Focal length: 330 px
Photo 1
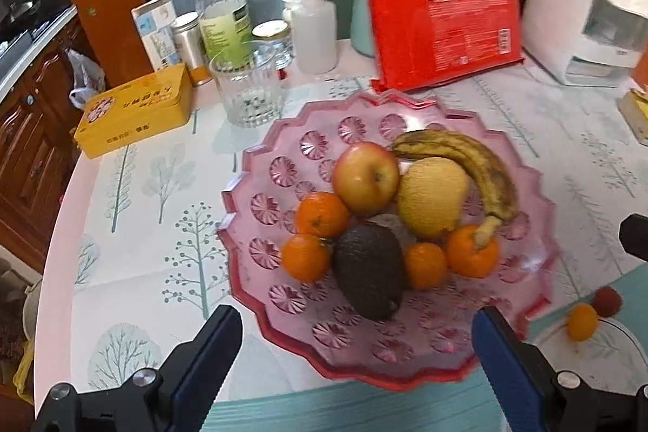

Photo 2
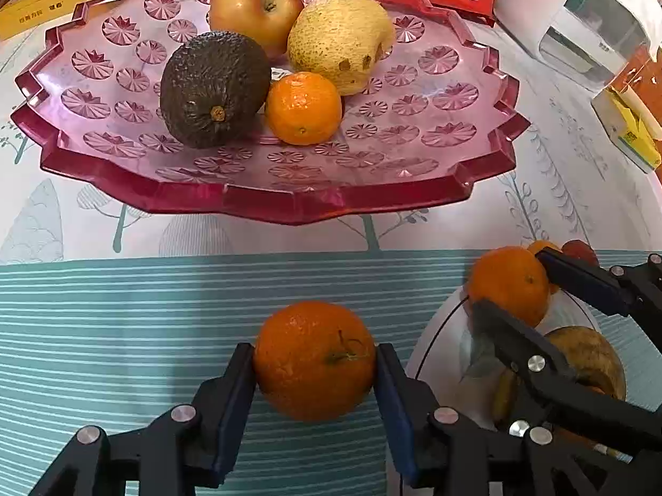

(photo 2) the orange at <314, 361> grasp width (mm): 41
